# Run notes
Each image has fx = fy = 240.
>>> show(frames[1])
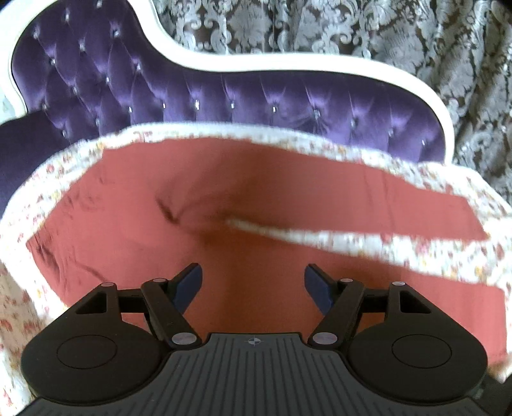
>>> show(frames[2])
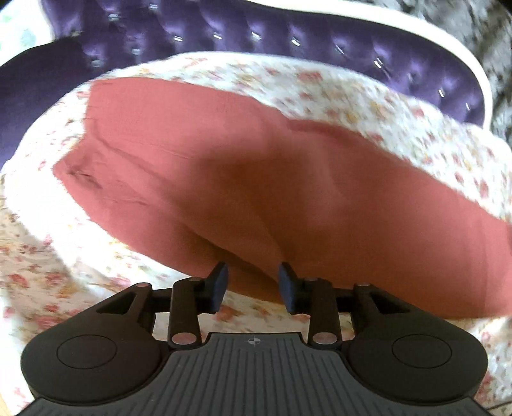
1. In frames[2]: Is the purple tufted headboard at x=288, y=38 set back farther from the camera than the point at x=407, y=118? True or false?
true
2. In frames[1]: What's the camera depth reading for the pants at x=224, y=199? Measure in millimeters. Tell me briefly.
Close to 343 mm.
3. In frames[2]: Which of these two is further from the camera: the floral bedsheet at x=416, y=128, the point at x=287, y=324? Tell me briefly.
The floral bedsheet at x=416, y=128, I'd say.
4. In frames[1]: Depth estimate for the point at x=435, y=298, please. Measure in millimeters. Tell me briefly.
253 mm from the camera.
